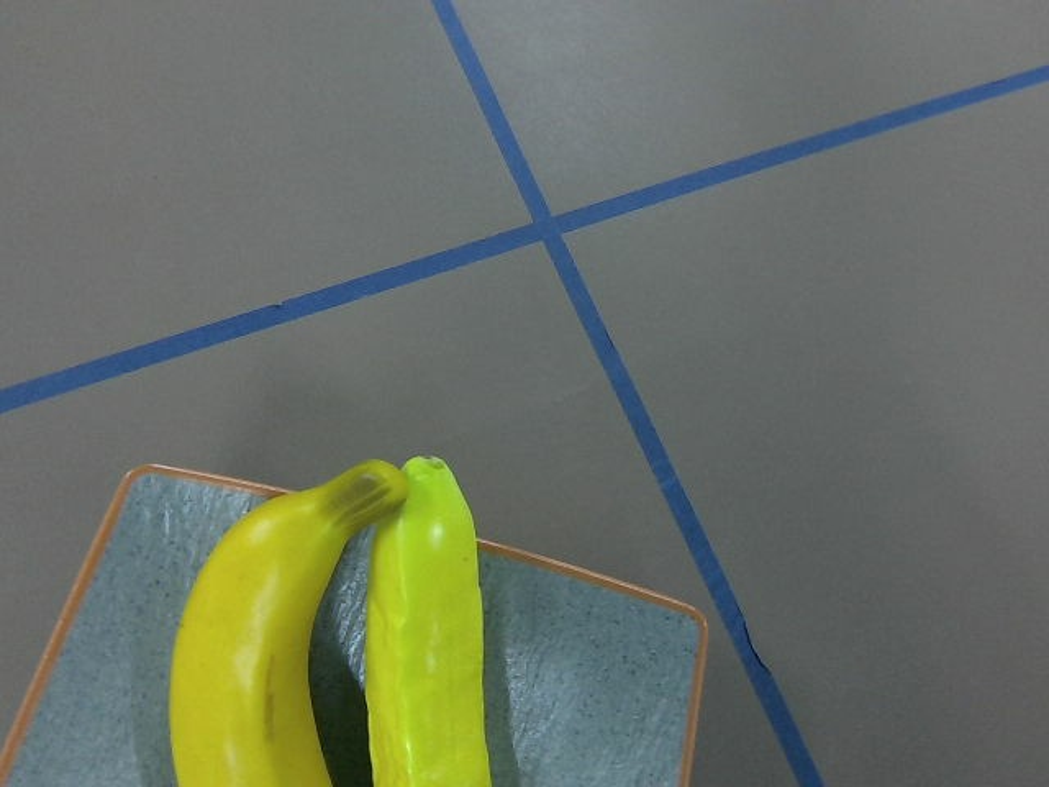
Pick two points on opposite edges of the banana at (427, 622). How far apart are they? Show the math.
True size ≈ 3.7 cm
Opposite edges: (366, 626), (481, 620)
Size in pixels = √((481 - 366)² + (626 - 620)²) = 115 px
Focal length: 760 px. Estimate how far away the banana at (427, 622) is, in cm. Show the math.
Distance = focal length × true size / size in pixels = 760 × 3.7 / 115 = 24.5 cm
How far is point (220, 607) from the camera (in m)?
0.228
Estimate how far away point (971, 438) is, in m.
0.384
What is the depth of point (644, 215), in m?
0.391
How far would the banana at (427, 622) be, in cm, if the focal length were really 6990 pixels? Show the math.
Distance = focal length × true size / size in pixels = 6990 × 3.7 / 115 = 224.9 cm
